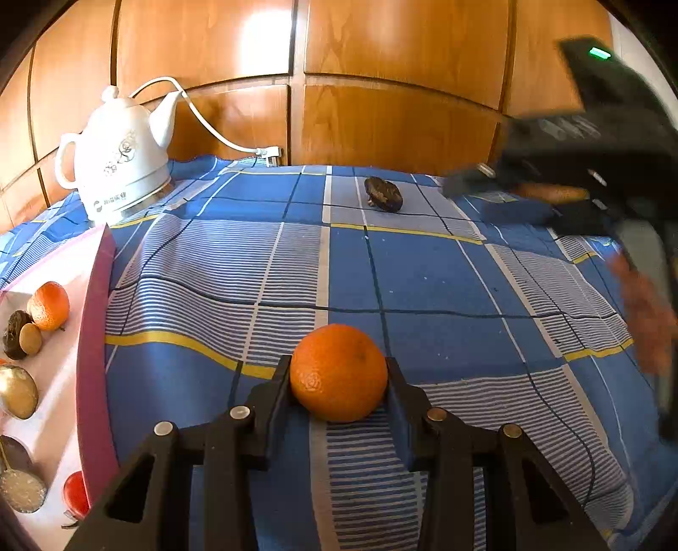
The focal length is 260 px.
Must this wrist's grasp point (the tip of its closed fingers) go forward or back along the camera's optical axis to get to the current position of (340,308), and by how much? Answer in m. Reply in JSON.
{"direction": "forward", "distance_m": 0.030}

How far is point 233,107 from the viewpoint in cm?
33.2

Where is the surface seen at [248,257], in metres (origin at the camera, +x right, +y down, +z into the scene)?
(-0.067, -0.029, 0.189)

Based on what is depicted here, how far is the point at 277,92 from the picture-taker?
325 mm

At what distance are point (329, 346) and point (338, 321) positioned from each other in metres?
0.057

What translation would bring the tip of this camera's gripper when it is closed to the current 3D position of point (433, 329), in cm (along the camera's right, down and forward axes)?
(6.0, -1.3, 2.3)

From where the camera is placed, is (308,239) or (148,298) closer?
(148,298)

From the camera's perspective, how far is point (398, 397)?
0.084 meters

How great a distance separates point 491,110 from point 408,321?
47.7 cm

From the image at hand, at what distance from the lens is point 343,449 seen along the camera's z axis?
0.094 m

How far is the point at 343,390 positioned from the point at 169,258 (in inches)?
6.60

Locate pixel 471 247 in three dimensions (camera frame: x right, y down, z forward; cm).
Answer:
(13.6, -4.9, 23.7)

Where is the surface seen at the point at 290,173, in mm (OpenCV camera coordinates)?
(-69, -181, 351)

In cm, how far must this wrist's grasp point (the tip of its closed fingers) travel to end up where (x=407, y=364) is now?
3.8

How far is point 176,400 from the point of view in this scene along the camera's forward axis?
0.098 metres

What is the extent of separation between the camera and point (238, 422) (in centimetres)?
6.7

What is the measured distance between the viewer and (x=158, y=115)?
0.219m

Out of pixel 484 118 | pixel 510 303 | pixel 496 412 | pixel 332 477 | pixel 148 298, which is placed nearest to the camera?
pixel 332 477

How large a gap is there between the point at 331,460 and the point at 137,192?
14.18 inches

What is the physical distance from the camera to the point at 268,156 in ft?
1.227

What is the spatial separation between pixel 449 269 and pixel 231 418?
195 millimetres

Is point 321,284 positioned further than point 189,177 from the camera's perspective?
No

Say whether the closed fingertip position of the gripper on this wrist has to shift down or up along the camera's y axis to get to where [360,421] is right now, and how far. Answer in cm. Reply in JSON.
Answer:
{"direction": "down", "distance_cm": 2.0}

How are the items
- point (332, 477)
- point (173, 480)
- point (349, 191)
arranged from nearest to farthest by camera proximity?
point (173, 480)
point (332, 477)
point (349, 191)

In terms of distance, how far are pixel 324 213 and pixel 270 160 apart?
0.715 feet

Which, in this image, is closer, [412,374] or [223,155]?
[412,374]

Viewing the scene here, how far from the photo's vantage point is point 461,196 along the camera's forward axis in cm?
13.3
